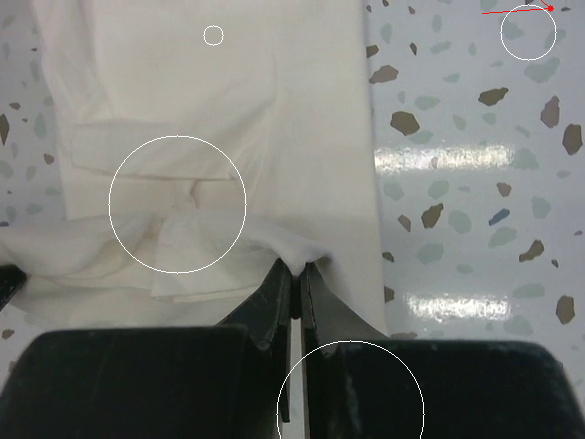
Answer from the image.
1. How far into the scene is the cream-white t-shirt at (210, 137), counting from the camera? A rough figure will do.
It's 28 cm away.
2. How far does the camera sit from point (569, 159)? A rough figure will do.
It's 24 cm away.
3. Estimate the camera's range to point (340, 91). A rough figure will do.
About 27 cm from the camera.
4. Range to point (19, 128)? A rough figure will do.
The camera is 31 cm from point (19, 128).
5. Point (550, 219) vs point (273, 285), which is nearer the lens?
Point (273, 285) is in front.
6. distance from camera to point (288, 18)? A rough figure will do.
I'd say 27 cm.
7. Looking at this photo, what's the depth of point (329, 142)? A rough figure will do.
Roughly 27 cm.
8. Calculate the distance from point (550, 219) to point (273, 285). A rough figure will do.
Estimated: 23 cm.
